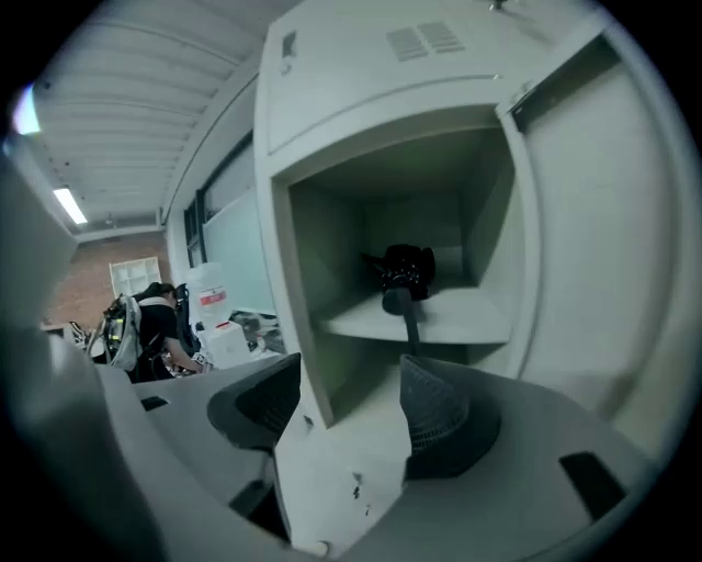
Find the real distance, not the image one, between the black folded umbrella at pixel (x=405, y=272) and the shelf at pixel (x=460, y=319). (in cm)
11.9
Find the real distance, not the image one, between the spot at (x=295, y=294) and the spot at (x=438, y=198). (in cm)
47.2
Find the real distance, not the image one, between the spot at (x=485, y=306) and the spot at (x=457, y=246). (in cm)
29.3
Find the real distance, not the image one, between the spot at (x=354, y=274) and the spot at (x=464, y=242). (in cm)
31.6
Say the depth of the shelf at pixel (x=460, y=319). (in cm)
18.8
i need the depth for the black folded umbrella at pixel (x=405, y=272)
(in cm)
27.7
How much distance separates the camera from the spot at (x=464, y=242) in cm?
39.6
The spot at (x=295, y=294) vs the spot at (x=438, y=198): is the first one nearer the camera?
yes
